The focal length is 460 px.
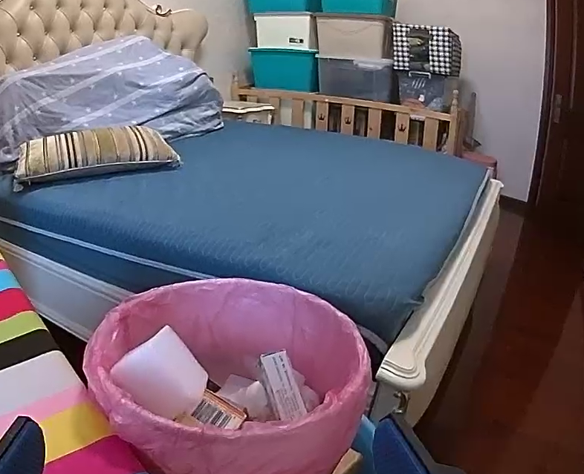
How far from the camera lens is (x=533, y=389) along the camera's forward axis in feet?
4.850

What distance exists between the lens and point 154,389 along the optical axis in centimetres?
35.3

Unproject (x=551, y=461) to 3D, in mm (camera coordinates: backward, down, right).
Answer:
(-1153, 652, 857)

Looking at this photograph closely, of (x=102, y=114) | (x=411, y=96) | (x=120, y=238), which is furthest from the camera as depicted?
(x=411, y=96)

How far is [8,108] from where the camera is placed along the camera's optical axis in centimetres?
149.6

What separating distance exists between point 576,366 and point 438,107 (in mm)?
1929

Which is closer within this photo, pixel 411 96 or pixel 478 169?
pixel 478 169

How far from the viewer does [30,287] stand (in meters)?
1.318

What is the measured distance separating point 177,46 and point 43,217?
198.8 centimetres

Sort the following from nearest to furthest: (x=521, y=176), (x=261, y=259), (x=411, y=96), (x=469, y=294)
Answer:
(x=261, y=259), (x=469, y=294), (x=411, y=96), (x=521, y=176)

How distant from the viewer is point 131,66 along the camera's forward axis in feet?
6.371

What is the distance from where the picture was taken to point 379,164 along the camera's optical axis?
1.756 m

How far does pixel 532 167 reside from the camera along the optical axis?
3.448 meters

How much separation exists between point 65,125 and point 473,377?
6.047ft

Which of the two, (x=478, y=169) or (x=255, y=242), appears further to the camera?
(x=478, y=169)

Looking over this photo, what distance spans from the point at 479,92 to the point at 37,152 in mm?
3400

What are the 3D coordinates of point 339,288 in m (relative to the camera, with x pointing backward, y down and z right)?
(-0.826, 0.091, 0.086)

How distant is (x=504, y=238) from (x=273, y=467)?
9.888ft

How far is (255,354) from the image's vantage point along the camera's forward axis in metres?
0.494

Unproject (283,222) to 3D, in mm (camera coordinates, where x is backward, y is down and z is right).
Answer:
(-1075, -35, -19)

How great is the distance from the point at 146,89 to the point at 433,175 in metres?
1.285

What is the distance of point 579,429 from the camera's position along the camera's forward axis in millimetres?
1282

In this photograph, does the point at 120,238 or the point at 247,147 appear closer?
the point at 120,238
